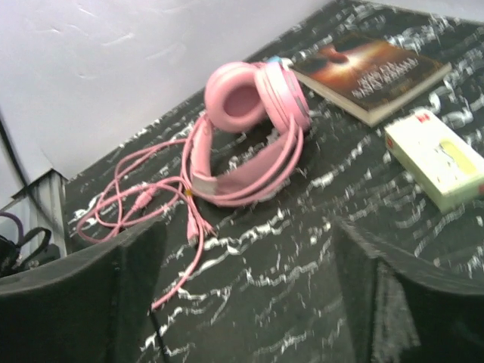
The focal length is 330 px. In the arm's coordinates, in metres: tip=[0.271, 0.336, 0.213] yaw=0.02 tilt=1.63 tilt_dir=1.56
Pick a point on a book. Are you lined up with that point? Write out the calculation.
Book: at (364, 73)
Where the gripper would land if lowered vertically: (334, 350)
Offset right in the image ~ 0.113 m
Offset up in the image ~ 0.372 m
Image right, in the arm's axes = (cos(yaw), sin(yaw)) = (cos(0.02), sin(0.02)) = (1.000, 0.020)
Image up, in the arm's axes = (-sin(yaw), cos(yaw)) = (-0.020, 1.000)
Move = offset right * image right + offset up * image up = 0.113 * (1.000, 0.020) + 0.372 * (-0.020, 1.000) = (0.106, 0.374) m
Target = tip + move = (0.271, 0.336) + (0.106, 0.374) = (0.377, 0.710) m
Distance to move = sqrt(0.106**2 + 0.374**2) = 0.389 m
Lined up (within 0.02 m)? 0.389 >= 0.02, so no
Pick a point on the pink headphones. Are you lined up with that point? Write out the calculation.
Pink headphones: at (246, 96)
Where the gripper would land if lowered vertically: (334, 350)
Offset right in the image ~ -0.062 m
Offset up in the image ~ 0.345 m
Image right, in the arm's axes = (cos(yaw), sin(yaw)) = (cos(0.02), sin(0.02)) = (1.000, 0.020)
Image up, in the arm's axes = (-sin(yaw), cos(yaw)) = (-0.020, 1.000)
Move = offset right * image right + offset up * image up = -0.062 * (1.000, 0.020) + 0.345 * (-0.020, 1.000) = (-0.069, 0.344) m
Target = tip + move = (0.271, 0.336) + (-0.069, 0.344) = (0.202, 0.680) m
Distance to move = sqrt((-0.069)**2 + 0.344**2) = 0.351 m
Lined up (within 0.02 m)? 0.351 >= 0.02, so no
